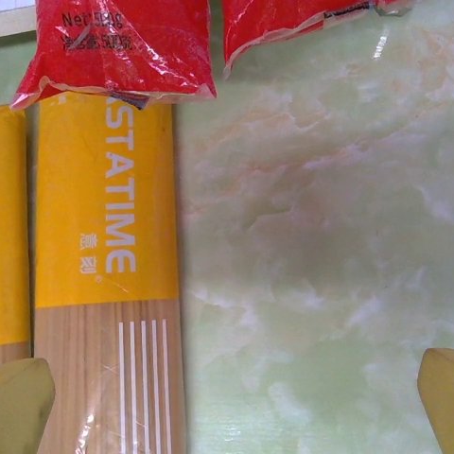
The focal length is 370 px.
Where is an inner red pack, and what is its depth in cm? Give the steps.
Position in the image: (133, 51)
Opposite edges: (36, 54), (209, 52)
Size in the image = √((209 − 36)² + (54 − 52)²) = 173 px
True size ≈ 6.9 cm
Depth = focal length × true size ÷ size in the image = 370 × 6.9 ÷ 173 = 14.8 cm
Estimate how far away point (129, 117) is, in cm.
21.6
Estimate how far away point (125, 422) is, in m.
0.181
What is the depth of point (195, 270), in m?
0.218
